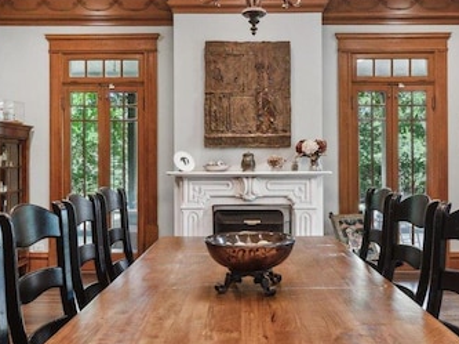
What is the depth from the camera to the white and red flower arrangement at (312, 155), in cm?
469.9
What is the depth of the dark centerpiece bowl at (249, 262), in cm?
160.2
